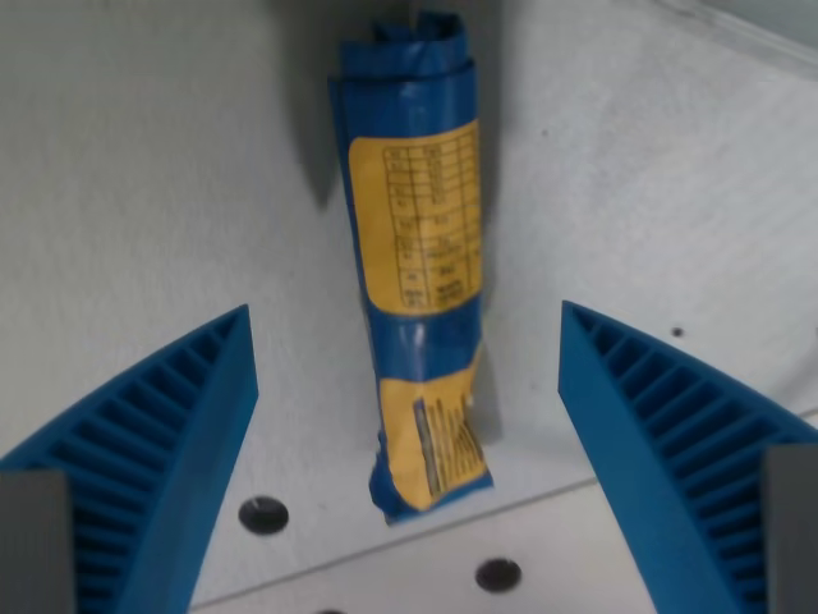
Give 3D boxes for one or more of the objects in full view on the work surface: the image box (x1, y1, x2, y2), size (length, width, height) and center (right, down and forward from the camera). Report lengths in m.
- blue and yellow wrapper: [330, 13, 492, 519]; [0.145, 0.038, 0.034]; [0.002, -0.006, 0.226] m

